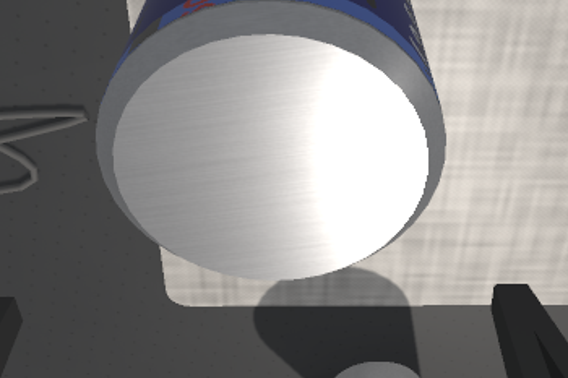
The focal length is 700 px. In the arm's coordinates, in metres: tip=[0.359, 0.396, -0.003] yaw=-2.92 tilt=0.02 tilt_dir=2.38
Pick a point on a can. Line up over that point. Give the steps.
Can: at (275, 77)
Going straight down, the gripper lands at: (269, 137)
Error right in the image ≈ 0.002 m
Error up in the image ≈ 0.013 m
Image right, in the arm's axes = (cos(yaw), sin(yaw)) = (cos(-2.92), sin(-2.92)) = (-0.976, -0.220)
Image up, in the arm's axes = (-sin(yaw), cos(yaw)) = (0.220, -0.976)
Move = error right · image right + error up · image up = 0.002 · (-0.976, -0.220) + 0.013 · (0.220, -0.976) = (0.001, -0.013) m
Target = tip + move = (0.359, 0.396) + (0.001, -0.013) = (0.360, 0.383) m
Length of the move = √(0.001² + (-0.013)²) = 0.013 m
Lined up before moving (within 0.02 m)? 0.013 < 0.02, so yes
